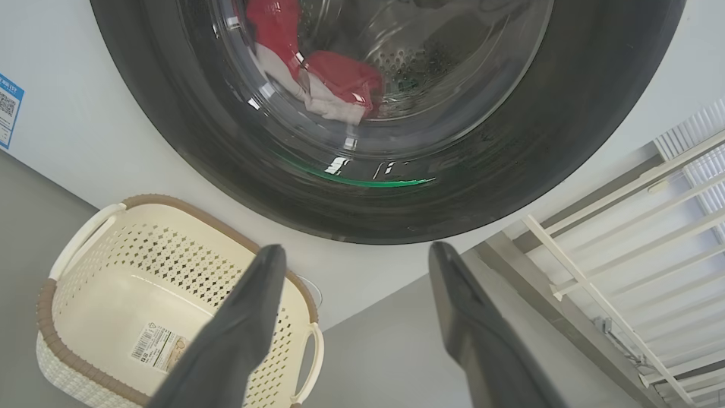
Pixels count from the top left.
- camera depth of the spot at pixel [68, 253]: 32.1 centimeters
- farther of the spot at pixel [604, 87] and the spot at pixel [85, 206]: The spot at pixel [85, 206]
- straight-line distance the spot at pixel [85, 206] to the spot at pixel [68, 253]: 24.6 centimeters
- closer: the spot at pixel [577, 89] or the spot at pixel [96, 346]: The spot at pixel [577, 89]
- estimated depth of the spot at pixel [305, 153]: 40.6 centimeters
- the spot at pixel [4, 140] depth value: 44.6 centimeters
